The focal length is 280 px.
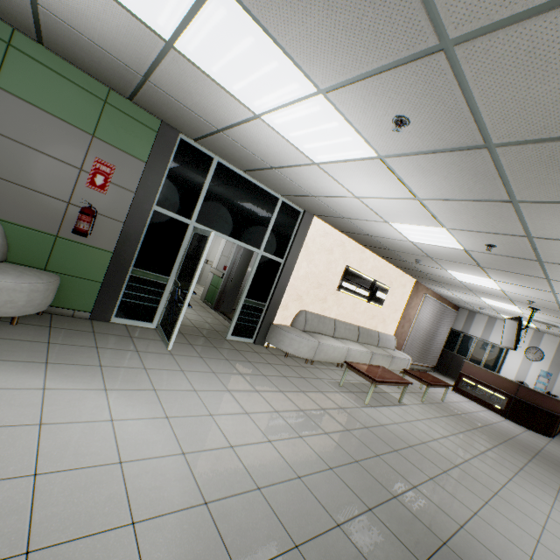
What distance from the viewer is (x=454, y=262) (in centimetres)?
593

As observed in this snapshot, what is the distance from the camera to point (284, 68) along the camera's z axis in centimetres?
223

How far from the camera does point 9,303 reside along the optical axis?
321 cm

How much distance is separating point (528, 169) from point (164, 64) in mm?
3478

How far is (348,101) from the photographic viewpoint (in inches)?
91.2

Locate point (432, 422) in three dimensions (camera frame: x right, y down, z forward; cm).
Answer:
(317, 295, 581)

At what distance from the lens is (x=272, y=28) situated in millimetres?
1899

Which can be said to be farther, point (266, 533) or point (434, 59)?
point (266, 533)

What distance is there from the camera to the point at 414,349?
11469 millimetres

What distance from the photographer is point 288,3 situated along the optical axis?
1.69 metres

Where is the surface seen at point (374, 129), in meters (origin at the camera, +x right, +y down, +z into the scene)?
(0.86, -1.37, 2.55)

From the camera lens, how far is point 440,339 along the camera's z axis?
42.1ft

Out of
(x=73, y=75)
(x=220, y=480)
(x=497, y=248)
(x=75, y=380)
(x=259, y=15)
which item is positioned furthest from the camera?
(x=497, y=248)

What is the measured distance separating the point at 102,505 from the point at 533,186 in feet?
13.5

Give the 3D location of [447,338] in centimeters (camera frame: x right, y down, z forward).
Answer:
(786, 273, 1313)

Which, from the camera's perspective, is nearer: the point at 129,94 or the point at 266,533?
the point at 266,533

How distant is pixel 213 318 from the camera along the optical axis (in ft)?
24.3

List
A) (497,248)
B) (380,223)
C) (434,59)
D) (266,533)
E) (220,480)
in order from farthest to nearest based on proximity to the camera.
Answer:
1. (380,223)
2. (497,248)
3. (220,480)
4. (266,533)
5. (434,59)

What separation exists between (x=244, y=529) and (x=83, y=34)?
4.64 m

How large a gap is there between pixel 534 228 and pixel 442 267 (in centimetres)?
376

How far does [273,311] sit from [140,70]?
4823mm

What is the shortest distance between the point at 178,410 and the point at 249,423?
83 cm

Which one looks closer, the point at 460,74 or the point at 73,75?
the point at 460,74
